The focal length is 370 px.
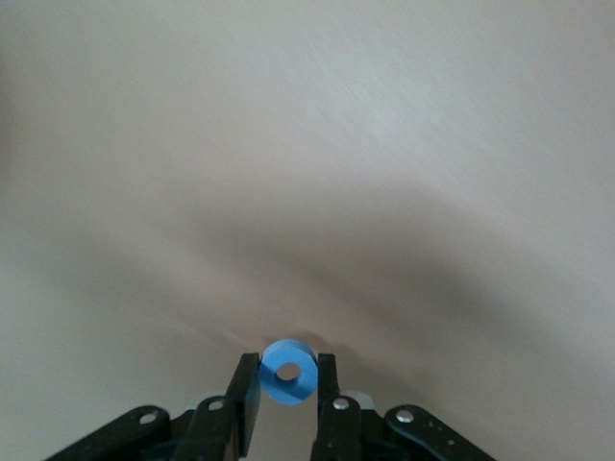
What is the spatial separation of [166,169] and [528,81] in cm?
16.3

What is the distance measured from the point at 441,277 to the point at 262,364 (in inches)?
3.39

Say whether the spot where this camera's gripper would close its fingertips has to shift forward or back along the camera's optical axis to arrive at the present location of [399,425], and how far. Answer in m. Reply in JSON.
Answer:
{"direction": "back", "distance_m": 0.060}

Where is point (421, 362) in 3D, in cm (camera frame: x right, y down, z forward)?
(5.2, 6.0, 17.4)

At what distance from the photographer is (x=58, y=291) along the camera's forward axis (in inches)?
7.95

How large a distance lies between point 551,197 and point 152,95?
183mm

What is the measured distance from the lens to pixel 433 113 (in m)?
0.156

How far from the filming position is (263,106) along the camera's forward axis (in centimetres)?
16.7

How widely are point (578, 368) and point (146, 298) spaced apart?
20.7 cm

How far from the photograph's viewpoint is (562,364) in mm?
163

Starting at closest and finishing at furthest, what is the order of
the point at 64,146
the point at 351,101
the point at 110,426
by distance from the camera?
the point at 110,426 → the point at 351,101 → the point at 64,146

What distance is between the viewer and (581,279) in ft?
0.513

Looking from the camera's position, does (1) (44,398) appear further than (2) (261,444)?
Yes

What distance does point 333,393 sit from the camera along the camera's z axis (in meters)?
0.127

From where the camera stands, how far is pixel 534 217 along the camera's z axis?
0.156 meters

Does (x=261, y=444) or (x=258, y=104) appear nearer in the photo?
(x=258, y=104)

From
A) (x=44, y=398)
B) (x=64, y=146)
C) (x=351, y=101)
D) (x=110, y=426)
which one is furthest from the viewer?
(x=44, y=398)

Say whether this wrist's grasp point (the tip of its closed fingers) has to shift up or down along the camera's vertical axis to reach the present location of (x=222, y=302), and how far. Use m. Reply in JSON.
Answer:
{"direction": "up", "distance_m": 0.029}

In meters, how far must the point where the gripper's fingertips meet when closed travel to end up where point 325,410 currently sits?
0.052

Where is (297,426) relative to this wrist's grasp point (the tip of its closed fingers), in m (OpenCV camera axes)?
(0.004, 0.037, 0.026)

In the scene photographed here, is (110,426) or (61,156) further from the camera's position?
(61,156)

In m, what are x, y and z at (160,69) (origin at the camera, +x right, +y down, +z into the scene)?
(-0.070, -0.077, 0.173)

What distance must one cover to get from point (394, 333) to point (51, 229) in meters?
0.185

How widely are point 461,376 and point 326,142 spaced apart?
0.124 meters

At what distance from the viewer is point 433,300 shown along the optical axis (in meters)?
0.168

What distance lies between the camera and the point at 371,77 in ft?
0.517

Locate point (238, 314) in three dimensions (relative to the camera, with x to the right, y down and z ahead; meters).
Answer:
(-0.036, 0.040, 0.186)
